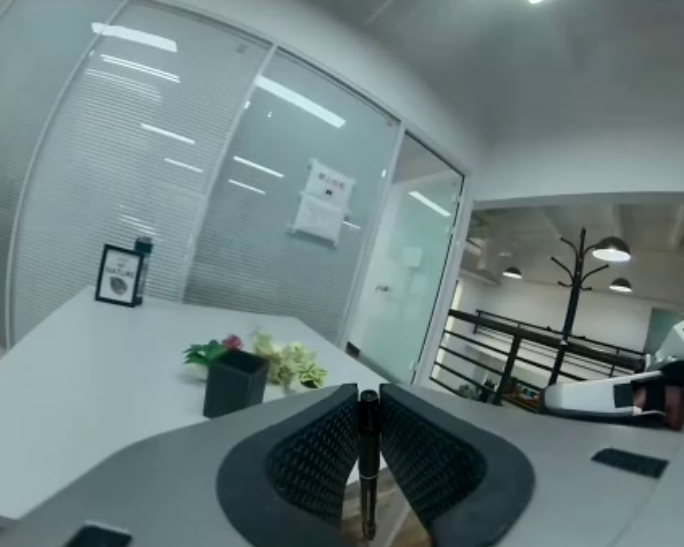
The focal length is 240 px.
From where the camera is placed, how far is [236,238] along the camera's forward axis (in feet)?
4.541

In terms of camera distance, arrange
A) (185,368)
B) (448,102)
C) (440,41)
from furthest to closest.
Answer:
(448,102) > (440,41) > (185,368)

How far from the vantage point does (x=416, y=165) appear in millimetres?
2032

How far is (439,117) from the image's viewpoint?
195.0 cm

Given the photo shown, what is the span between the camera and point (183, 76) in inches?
42.83

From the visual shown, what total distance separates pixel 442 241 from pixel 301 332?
1733 mm

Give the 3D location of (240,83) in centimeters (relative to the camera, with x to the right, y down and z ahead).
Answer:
(-66.3, -116.9, 124.1)

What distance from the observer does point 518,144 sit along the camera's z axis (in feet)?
6.332

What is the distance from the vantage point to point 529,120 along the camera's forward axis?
72.93 inches

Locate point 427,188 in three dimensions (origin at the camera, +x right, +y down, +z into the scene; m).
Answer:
(0.816, -0.820, 2.170)

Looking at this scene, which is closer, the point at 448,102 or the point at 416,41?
the point at 416,41

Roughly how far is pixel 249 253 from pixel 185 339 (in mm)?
796

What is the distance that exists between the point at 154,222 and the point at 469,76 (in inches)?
117.30

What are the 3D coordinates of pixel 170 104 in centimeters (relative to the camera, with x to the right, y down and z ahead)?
(-101.3, -95.1, 109.3)

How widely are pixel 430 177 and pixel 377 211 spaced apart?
2.784 feet

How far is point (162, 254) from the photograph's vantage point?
1.205 m

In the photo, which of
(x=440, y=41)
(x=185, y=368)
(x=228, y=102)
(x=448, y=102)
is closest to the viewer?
(x=185, y=368)

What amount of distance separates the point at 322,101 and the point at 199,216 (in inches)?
43.84

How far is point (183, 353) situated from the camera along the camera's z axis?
615 millimetres

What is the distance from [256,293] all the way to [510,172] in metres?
2.487

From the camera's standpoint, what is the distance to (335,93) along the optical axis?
4.965ft

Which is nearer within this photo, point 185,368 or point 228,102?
point 185,368

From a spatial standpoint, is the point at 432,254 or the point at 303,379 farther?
the point at 432,254
